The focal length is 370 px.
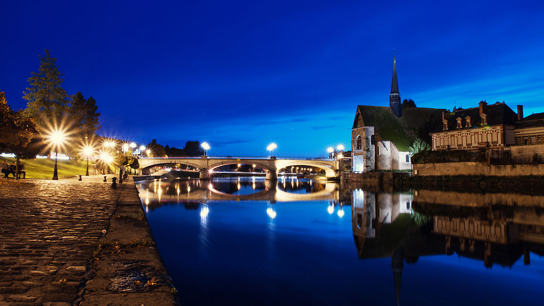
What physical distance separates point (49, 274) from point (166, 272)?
1869 millimetres

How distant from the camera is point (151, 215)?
22138 millimetres

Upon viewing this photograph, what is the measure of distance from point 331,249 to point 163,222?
990cm

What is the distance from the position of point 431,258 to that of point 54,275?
10221 millimetres

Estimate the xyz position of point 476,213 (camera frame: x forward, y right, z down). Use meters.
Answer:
(22.71, 12.55, 3.70)

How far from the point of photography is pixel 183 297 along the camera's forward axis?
7.37 m

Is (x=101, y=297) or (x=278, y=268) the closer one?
(x=101, y=297)

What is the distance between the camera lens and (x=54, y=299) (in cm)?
496

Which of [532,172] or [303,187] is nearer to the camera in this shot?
[532,172]

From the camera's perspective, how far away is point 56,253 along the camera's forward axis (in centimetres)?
738

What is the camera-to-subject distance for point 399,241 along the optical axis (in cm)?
1452

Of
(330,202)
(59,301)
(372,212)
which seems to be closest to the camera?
(59,301)

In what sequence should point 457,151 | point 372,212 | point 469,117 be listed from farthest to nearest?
1. point 469,117
2. point 457,151
3. point 372,212

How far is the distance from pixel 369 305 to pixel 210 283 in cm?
351

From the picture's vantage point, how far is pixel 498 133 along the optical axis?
53.0 metres

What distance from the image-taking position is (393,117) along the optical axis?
250 feet

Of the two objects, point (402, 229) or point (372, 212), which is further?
point (372, 212)

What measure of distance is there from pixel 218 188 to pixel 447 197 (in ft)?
122

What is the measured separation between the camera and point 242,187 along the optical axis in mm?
68776

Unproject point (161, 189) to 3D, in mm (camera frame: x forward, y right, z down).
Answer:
(49119, -14734, 4842)

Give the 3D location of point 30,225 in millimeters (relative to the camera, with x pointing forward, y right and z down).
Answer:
(10531, -6909, 2080)

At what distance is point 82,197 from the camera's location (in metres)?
20.3

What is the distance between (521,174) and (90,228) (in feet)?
141
